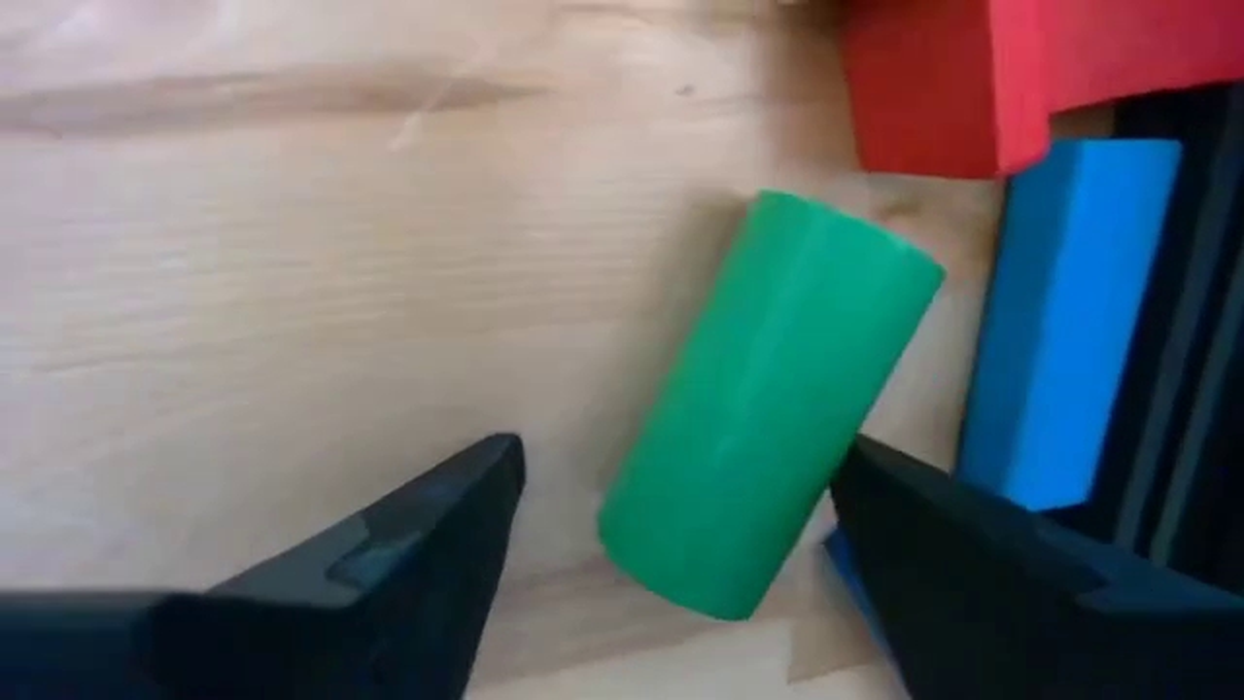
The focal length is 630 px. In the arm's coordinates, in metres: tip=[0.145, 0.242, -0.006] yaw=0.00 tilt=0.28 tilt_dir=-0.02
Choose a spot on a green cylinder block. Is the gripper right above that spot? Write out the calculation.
Green cylinder block: pixel (768, 407)
Going straight down, the gripper lands at: (681, 455)
Gap right in the picture: about 0.003 m
Gap up in the picture: about 0.019 m
Picture right, in the arm's axes = (cos(yaw), sin(yaw)) = (cos(0.00), sin(0.00)) = (1.000, 0.000)
Picture up, in the arm's axes = (-sin(yaw), cos(yaw)) = (0.000, 1.000)
Move = gap right * picture right + gap up * picture up = 0.003 * (1.000, 0.000) + 0.019 * (0.000, 1.000) = (0.003, 0.019) m
Target = tip + move = (0.145, 0.242) + (0.003, 0.019) = (0.148, 0.261) m
Distance to move = sqrt(0.003^2 + 0.019^2) = 0.019 m
Lined up (within 0.02 m)? 0.019 < 0.02, so yes
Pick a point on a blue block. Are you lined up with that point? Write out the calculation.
Blue block: pixel (1058, 310)
Going straight down, the gripper lands at: (681, 455)
Gap right in the picture: about 0.063 m
Gap up in the picture: about 0.024 m
Picture right, in the arm's axes = (cos(yaw), sin(yaw)) = (cos(0.00), sin(0.00)) = (1.000, 0.000)
Picture up, in the arm's axes = (-sin(yaw), cos(yaw)) = (0.000, 1.000)
Move = gap right * picture right + gap up * picture up = 0.063 * (1.000, 0.000) + 0.024 * (0.000, 1.000) = (0.063, 0.024) m
Target = tip + move = (0.145, 0.242) + (0.063, 0.024) = (0.208, 0.266) m
Distance to move = sqrt(0.063^2 + 0.024^2) = 0.067 m
Lined up (within 0.02 m)? 0.067 >= 0.02, so no
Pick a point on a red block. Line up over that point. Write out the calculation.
Red block: pixel (963, 78)
Going straight down, the gripper lands at: (681, 455)
Gap right in the picture: about 0.031 m
Gap up in the picture: about 0.060 m
Picture right, in the arm's axes = (cos(yaw), sin(yaw)) = (cos(0.00), sin(0.00)) = (1.000, 0.000)
Picture up, in the arm's axes = (-sin(yaw), cos(yaw)) = (0.000, 1.000)
Move = gap right * picture right + gap up * picture up = 0.031 * (1.000, 0.000) + 0.060 * (0.000, 1.000) = (0.031, 0.060) m
Target = tip + move = (0.145, 0.242) + (0.031, 0.060) = (0.176, 0.302) m
Distance to move = sqrt(0.031^2 + 0.060^2) = 0.068 m
Already lined up (within 0.02 m)? 0.068 >= 0.02, so no
